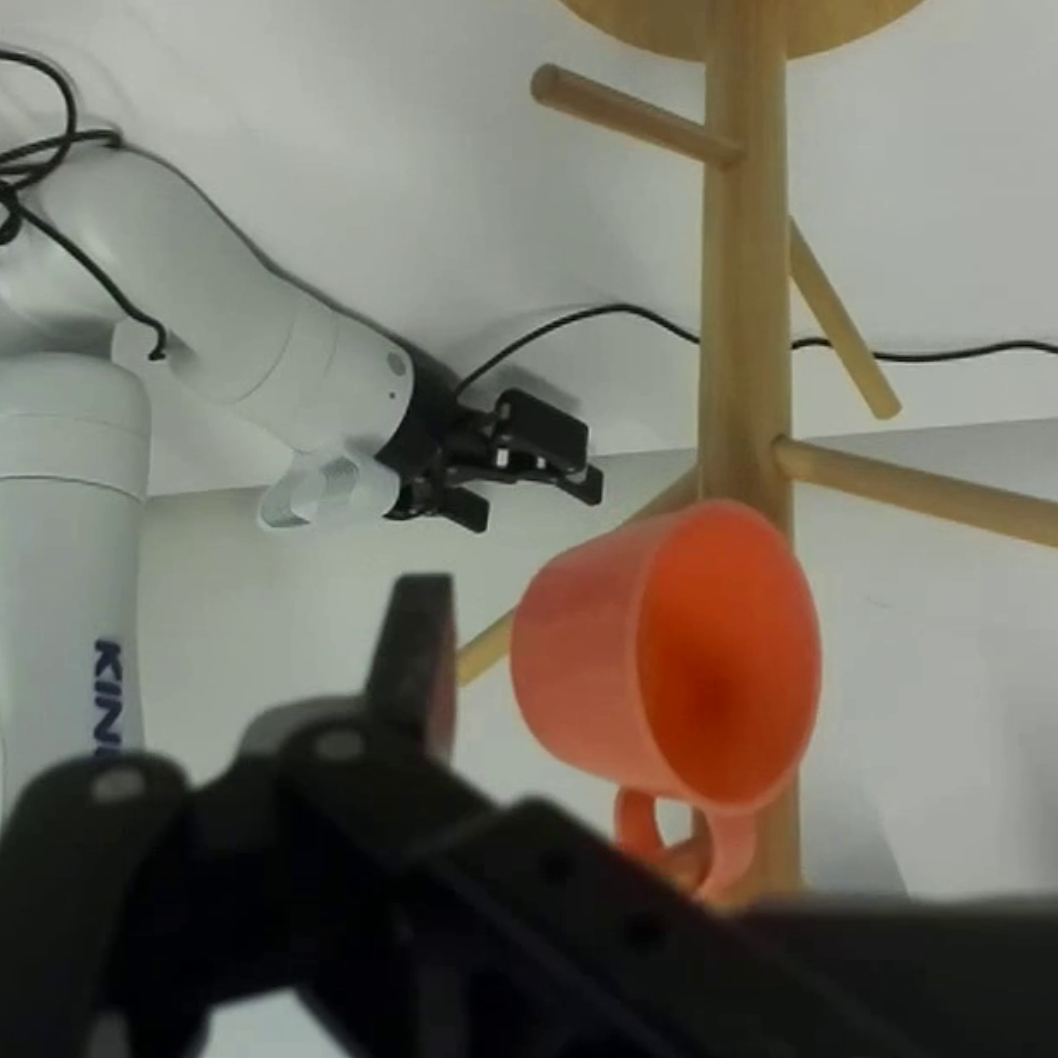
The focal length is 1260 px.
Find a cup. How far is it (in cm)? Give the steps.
Position in the image: (643, 659)
Endpoints: (583, 544), (783, 788)
Size in the image = sqrt((783 - 583)^2 + (788 - 544)^2) = 315 px
Physical size ≈ 6.2 cm
Distance = focal length * physical size / size in the image = 1260 * 6.2 / 315 = 24.8 cm
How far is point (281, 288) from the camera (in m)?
0.630
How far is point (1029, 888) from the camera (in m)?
0.660
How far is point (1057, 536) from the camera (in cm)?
26.1
